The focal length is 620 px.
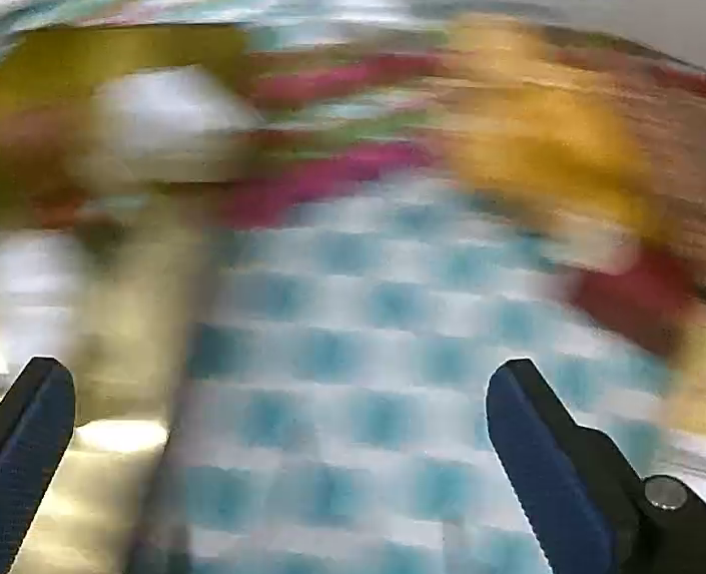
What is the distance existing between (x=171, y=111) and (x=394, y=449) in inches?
6.70

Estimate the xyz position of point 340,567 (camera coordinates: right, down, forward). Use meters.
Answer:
(-0.002, 0.096, 0.196)

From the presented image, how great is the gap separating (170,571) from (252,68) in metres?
0.24

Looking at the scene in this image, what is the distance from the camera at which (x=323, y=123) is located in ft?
1.05

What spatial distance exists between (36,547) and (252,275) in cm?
14.5

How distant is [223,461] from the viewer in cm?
21.8

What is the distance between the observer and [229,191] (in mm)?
289

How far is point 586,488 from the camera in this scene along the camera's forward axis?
0.254ft

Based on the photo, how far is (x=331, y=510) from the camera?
0.21 meters

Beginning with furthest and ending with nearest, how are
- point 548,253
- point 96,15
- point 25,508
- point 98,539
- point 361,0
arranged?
point 96,15, point 361,0, point 548,253, point 98,539, point 25,508

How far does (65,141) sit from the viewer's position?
9.52 inches

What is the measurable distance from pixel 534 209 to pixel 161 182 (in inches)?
6.90

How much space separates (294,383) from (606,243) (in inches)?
5.38

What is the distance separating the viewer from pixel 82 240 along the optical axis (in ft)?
0.88

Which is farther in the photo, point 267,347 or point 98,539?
point 267,347

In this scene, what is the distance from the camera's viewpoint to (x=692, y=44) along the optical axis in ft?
1.16

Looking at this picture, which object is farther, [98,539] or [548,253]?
[548,253]

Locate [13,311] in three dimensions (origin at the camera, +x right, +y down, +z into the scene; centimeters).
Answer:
(-13.0, 1.3, 21.2)

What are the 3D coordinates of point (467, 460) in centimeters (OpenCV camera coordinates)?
(4.2, 6.4, 21.8)

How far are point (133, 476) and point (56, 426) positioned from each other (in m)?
0.12

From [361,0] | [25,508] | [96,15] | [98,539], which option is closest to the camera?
[25,508]

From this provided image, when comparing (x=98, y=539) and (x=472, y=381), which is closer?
(x=98, y=539)

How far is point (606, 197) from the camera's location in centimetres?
25.1
